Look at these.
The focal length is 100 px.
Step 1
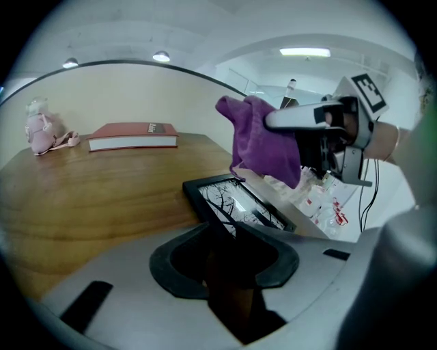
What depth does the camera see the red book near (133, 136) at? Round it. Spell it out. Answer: Twenty-one centimetres
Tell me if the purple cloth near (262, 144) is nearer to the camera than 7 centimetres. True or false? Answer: False
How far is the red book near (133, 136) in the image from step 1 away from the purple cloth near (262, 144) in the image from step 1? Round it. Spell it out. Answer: Twenty-nine centimetres
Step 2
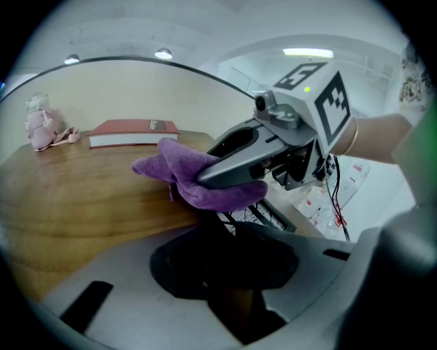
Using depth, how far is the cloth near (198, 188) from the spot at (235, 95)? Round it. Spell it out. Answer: Fifty-three centimetres
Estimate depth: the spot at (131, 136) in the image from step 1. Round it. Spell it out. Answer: Twenty centimetres
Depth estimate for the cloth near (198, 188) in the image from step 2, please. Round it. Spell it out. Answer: Twelve centimetres
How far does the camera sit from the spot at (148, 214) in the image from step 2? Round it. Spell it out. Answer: Ten centimetres
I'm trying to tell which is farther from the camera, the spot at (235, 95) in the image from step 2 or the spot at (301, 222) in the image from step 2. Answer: The spot at (235, 95) in the image from step 2
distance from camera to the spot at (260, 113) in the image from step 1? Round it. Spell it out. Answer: Thirteen centimetres
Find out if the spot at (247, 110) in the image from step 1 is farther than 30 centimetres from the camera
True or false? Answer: False
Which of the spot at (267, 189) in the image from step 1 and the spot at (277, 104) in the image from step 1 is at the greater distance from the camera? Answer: The spot at (277, 104) in the image from step 1
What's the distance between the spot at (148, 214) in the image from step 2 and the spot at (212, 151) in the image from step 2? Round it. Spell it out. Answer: Twelve centimetres
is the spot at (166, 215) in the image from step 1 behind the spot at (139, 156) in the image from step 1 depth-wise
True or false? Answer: False
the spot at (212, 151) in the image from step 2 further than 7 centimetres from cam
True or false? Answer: True
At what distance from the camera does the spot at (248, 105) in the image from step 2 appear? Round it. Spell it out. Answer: Fifty-two centimetres
